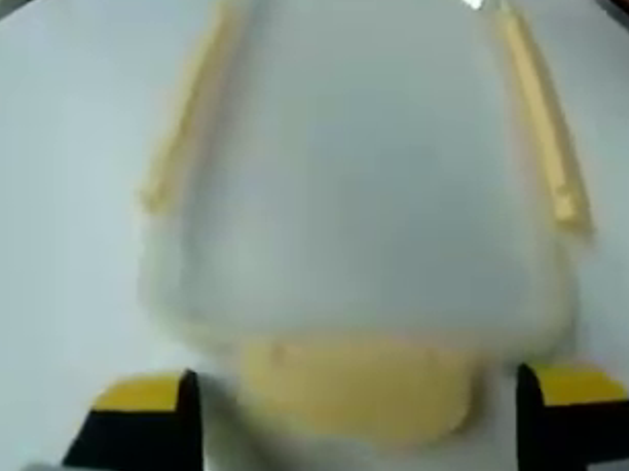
[request] Please report the distance between the lens and the spot at pixel column 140, row 348.
[a] 0.024 metres
[b] 0.078 metres
[c] 0.043 metres
[d] 0.140 metres
[reply] [d] 0.140 metres
[request] how far is the spot at pixel column 15, row 190 from the spot at pixel column 140, row 348 in real life
[a] 0.186 metres
[b] 0.040 metres
[c] 0.111 metres
[d] 0.066 metres
[reply] [c] 0.111 metres
[request] What's the camera's distance to the spot at pixel column 87, row 381?
[a] 0.089 metres
[b] 0.136 metres
[reply] [b] 0.136 metres
[request] From the spot at pixel column 510, row 62, how far is the spot at pixel column 62, row 132?
[a] 0.226 metres
[b] 0.928 metres
[c] 0.457 metres
[reply] [a] 0.226 metres
[request] What is the depth value of the spot at pixel column 15, row 190?
[a] 0.040 metres
[b] 0.177 metres
[c] 0.084 metres
[d] 0.019 metres
[reply] [b] 0.177 metres
